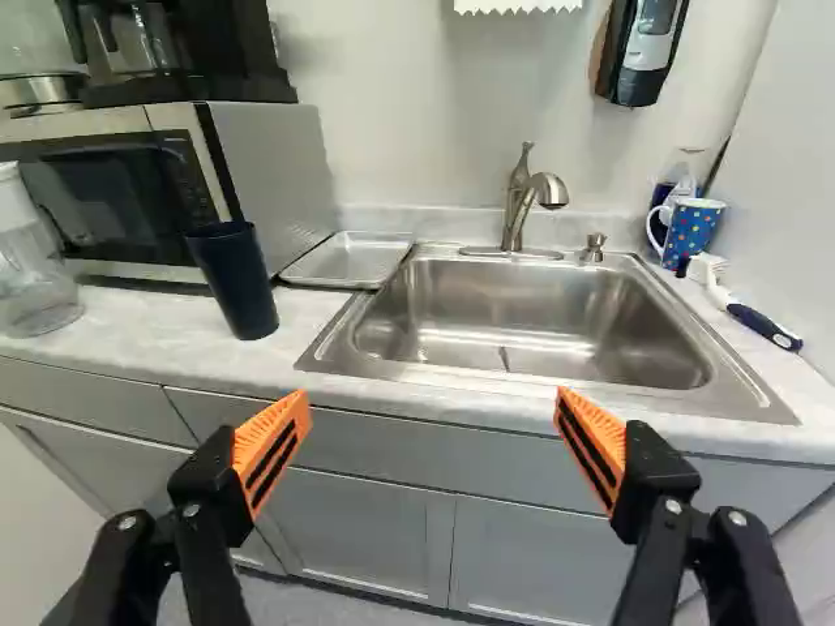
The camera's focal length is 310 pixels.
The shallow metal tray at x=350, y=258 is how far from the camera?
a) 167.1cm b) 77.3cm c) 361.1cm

b

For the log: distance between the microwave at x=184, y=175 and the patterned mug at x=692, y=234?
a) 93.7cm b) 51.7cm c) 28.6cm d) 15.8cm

a

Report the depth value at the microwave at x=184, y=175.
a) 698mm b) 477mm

b

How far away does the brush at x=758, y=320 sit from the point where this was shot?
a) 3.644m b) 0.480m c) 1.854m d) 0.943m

b

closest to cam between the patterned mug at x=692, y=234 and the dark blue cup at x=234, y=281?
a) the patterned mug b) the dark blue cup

b

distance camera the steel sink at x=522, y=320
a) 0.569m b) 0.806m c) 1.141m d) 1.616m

b

